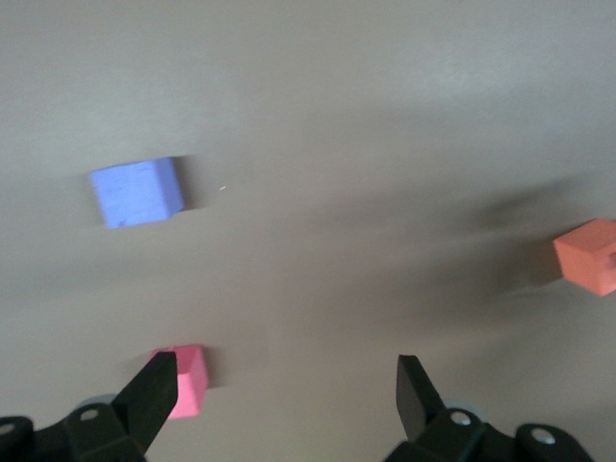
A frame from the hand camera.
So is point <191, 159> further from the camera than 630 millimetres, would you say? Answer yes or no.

No.

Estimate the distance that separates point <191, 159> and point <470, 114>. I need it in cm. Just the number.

32

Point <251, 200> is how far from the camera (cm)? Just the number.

43

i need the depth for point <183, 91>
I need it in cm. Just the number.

39

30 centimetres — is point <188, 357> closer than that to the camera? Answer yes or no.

No.

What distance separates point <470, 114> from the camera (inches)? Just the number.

17

